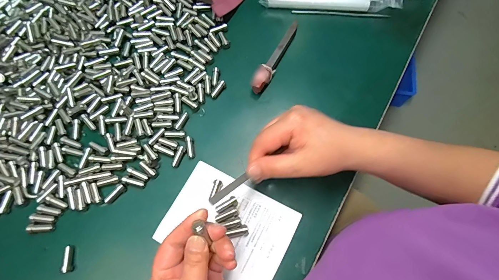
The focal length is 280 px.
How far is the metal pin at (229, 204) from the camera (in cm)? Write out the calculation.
Edge pixels: (216, 212), (236, 198)
Real span ~ 2.7 cm
Span in the image = sqrt((236 - 216)**2 + (212 - 198)**2) = 24 px
Distance = focal length * real span / span in the image = 280 * 2.7 / 24 = 31.5 cm
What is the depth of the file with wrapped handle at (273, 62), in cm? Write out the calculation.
Edge pixels: (294, 21), (255, 94)
Real span ~ 11.6 cm
Span in the image = sqrt((294 - 255)**2 + (94 - 21)**2) = 83 px
Distance = focal length * real span / span in the image = 280 * 11.6 / 83 = 39.1 cm
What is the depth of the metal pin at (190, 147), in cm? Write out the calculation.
Edge pixels: (188, 136), (191, 158)
Real span ~ 2.9 cm
Span in the image = sqrt((191 - 188)**2 + (158 - 136)**2) = 22 px
Distance = focal length * real span / span in the image = 280 * 2.9 / 22 = 36.9 cm
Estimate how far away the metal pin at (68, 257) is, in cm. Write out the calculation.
Edge pixels: (71, 245), (65, 273)
Real span ~ 3.2 cm
Span in the image = sqrt((71 - 65)**2 + (273 - 245)**2) = 29 px
Distance = focal length * real span / span in the image = 280 * 3.2 / 29 = 30.9 cm
